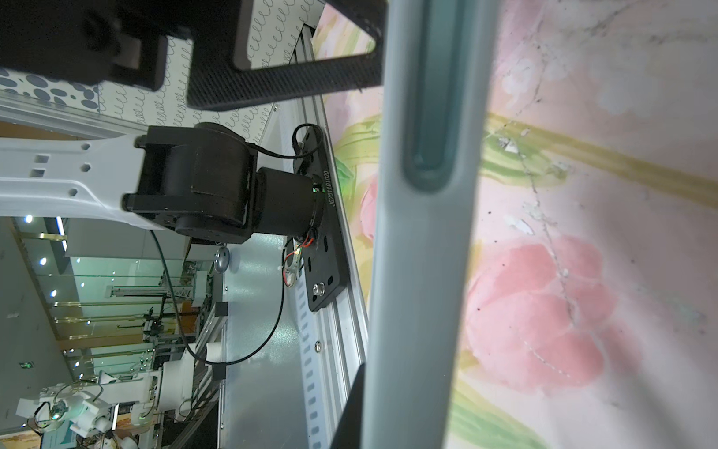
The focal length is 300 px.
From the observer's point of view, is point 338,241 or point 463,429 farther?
point 338,241

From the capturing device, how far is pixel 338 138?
0.32 meters

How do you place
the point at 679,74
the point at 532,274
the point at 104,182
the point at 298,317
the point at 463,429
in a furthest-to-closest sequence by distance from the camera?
the point at 298,317 > the point at 104,182 > the point at 463,429 > the point at 532,274 > the point at 679,74

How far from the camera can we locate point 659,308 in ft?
0.30

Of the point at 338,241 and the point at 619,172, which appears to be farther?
the point at 338,241

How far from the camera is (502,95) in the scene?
148 mm

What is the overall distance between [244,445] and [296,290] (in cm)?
26.9

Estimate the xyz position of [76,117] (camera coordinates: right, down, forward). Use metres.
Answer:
(-0.477, -0.171, 0.531)

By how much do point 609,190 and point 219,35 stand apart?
0.484 ft

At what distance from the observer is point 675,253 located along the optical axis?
8.9 centimetres

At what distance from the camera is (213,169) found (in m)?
0.25

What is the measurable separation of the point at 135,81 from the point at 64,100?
57.5cm

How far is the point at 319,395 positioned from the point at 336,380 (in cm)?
3.5

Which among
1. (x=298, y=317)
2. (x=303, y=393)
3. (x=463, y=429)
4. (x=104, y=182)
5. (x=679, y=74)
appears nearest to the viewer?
(x=679, y=74)

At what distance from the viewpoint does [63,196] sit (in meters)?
0.23

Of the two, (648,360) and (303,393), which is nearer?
(648,360)

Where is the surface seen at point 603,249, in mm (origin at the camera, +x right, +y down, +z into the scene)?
(93, 9, 106)

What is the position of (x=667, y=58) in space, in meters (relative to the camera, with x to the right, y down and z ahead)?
(0.109, -0.054, 0.094)

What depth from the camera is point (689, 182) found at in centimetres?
8.8

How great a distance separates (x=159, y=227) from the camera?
10.30 inches

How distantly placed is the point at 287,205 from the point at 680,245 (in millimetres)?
275

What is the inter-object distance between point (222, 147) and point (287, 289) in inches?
7.47

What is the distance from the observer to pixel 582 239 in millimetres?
112
